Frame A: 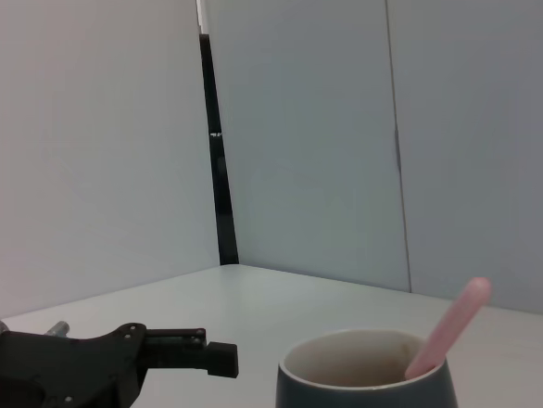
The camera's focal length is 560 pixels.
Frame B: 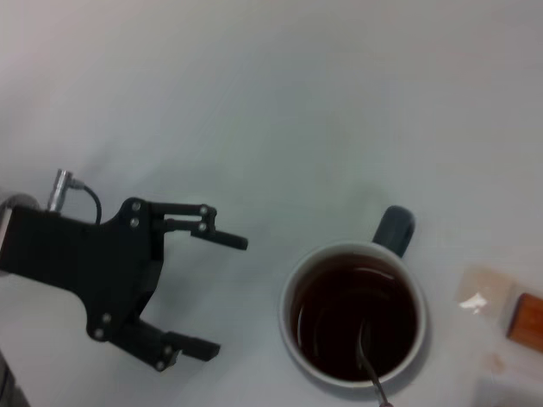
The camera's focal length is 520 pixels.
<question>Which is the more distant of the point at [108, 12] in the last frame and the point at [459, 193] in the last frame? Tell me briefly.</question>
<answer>It would be the point at [108, 12] in the last frame.</answer>
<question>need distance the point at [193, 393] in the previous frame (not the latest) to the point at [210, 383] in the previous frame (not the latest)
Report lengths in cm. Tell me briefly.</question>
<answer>About 2.2 cm, straight-line.</answer>
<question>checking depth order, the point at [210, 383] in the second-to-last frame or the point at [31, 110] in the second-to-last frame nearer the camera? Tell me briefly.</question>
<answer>The point at [210, 383] in the second-to-last frame is in front.</answer>
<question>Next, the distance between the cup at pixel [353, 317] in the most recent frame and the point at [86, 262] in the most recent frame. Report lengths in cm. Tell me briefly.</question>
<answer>I get 17.7 cm.</answer>
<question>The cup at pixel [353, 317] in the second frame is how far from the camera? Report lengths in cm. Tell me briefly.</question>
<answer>Close to 35.9 cm.</answer>
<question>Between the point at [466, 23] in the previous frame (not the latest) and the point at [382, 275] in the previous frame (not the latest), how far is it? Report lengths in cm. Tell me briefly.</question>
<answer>~32.0 cm</answer>
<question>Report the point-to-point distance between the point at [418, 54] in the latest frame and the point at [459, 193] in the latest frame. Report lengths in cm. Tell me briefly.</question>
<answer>~12.6 cm</answer>
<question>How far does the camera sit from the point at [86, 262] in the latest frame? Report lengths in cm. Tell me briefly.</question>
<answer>Somewhere near 30.5 cm.</answer>
